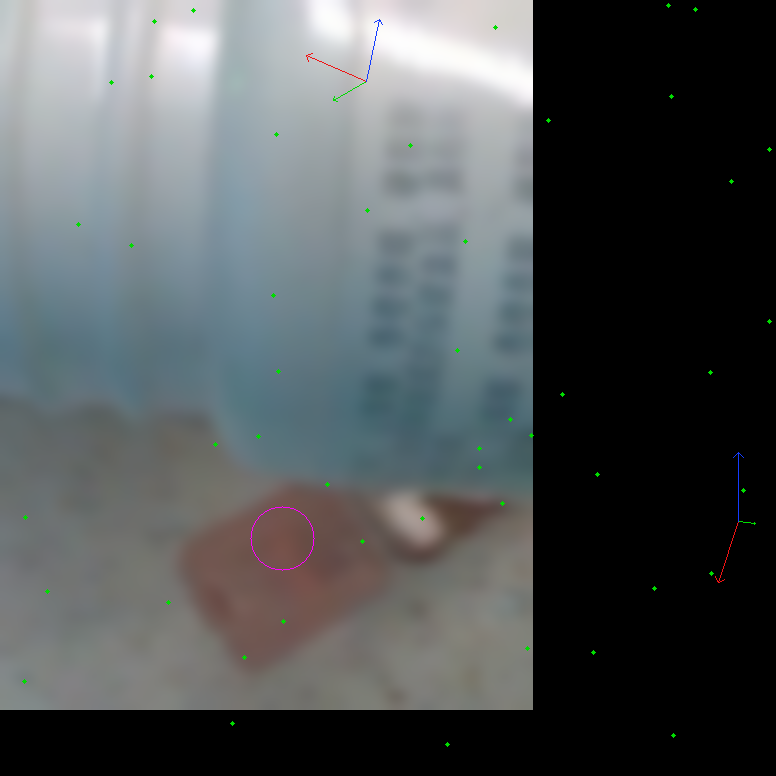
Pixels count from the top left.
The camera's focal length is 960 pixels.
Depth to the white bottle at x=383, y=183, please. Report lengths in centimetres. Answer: 5.2 cm
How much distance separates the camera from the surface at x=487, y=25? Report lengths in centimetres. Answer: 5.2 cm
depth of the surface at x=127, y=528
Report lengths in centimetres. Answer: 25.2 cm
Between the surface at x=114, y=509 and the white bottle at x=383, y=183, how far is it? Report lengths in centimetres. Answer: 21.3 cm
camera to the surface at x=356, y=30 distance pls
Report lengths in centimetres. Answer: 5.2 cm
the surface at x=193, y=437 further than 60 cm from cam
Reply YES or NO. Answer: NO
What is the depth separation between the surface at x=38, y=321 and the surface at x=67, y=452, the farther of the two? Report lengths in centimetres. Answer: 20.1 cm
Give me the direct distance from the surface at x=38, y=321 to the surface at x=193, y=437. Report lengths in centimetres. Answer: 19.0 cm
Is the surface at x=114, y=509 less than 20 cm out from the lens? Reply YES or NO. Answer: NO
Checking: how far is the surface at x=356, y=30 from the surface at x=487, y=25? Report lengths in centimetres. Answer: 0.7 cm
